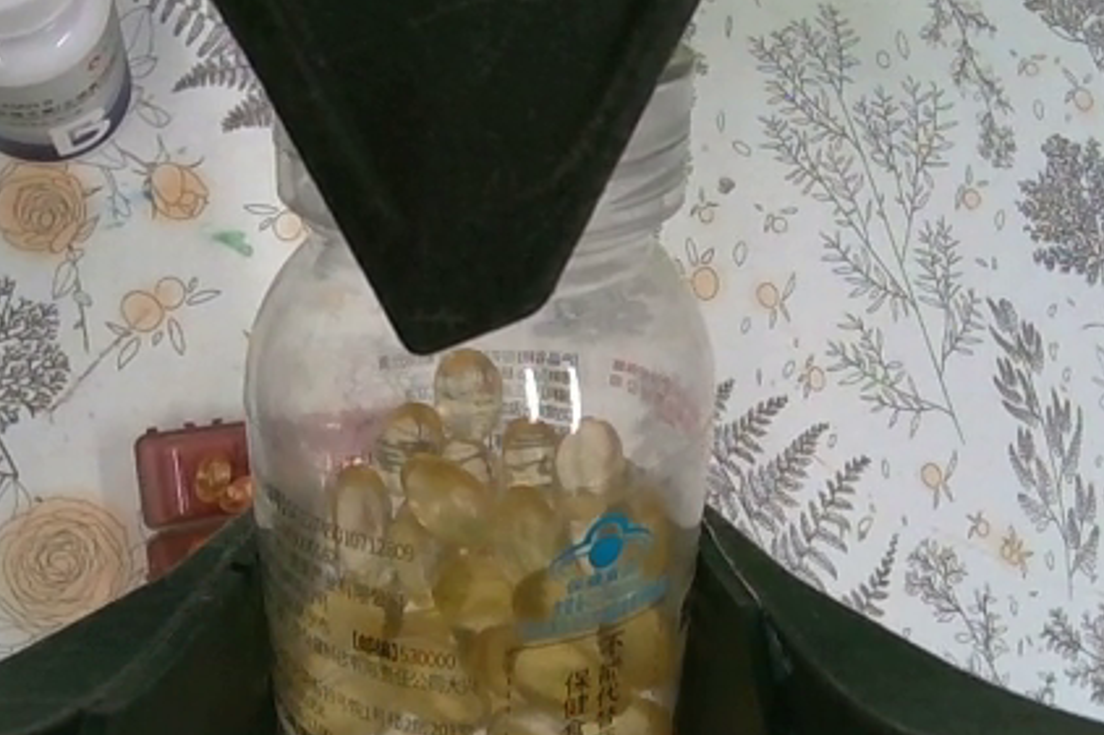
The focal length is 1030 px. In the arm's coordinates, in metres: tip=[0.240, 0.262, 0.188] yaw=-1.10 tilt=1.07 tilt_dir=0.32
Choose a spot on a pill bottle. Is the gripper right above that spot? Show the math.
Pill bottle: at (477, 513)
Going straight down, the gripper lands at: (483, 515)
Error right in the picture: about -0.014 m
Error up in the picture: about -0.002 m
Picture right, in the arm's axes = (cos(yaw), sin(yaw)) = (cos(-1.10), sin(-1.10)) = (0.454, -0.891)
Picture up, in the arm's axes = (-sin(yaw), cos(yaw)) = (0.891, 0.454)
Move = error right * picture right + error up * picture up = -0.014 * (0.454, -0.891) + (-0.002) * (0.891, 0.454) = (-0.008, 0.012) m
Goal = tip + move = (0.240, 0.262) + (-0.008, 0.012) = (0.232, 0.274) m
Distance to move = sqrt((-0.008)^2 + 0.012^2) = 0.014 m
Lined up (within 0.02 m)? 0.014 < 0.02, so yes
